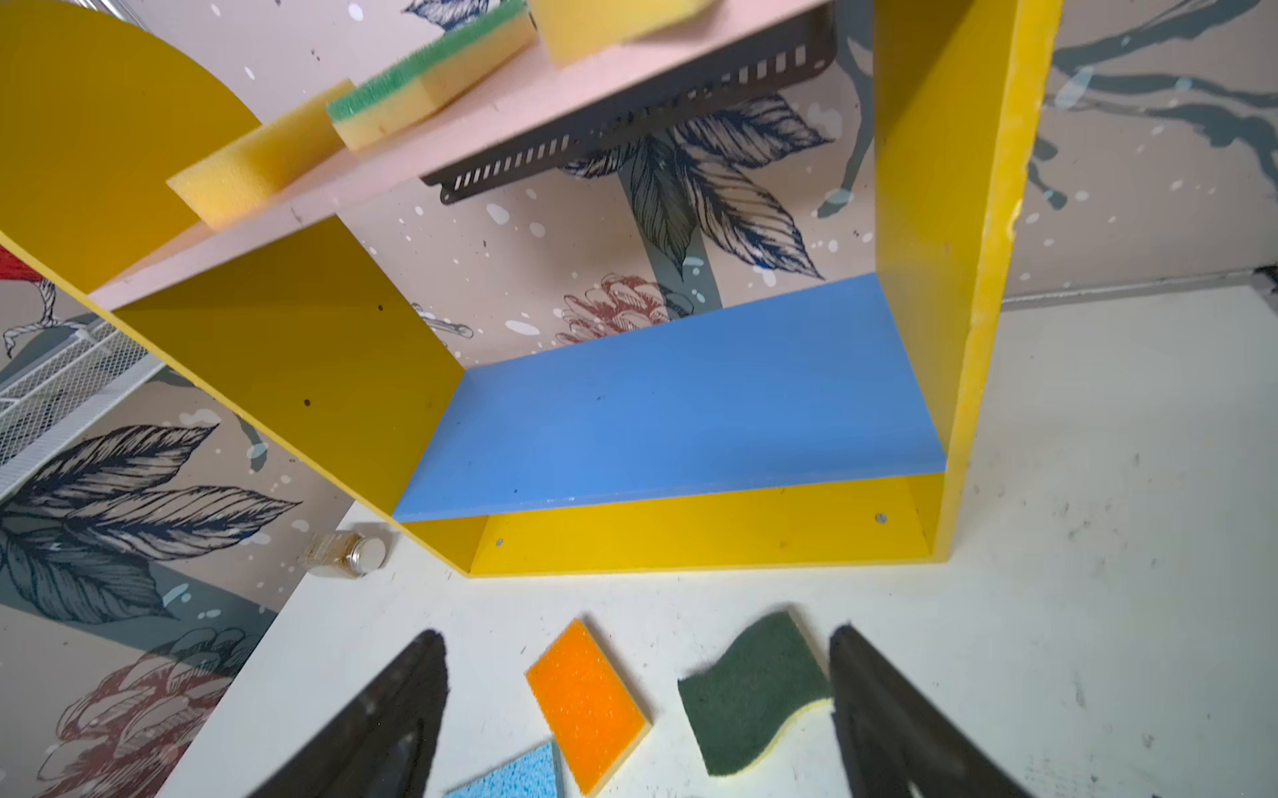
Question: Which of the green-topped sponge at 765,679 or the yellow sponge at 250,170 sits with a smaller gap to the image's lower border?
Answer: The green-topped sponge.

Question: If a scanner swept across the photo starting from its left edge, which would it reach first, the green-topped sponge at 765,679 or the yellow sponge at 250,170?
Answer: The yellow sponge.

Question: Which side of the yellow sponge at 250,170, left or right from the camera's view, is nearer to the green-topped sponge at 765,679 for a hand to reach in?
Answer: Right.

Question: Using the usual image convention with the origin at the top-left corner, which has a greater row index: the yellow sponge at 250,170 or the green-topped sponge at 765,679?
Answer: The green-topped sponge.

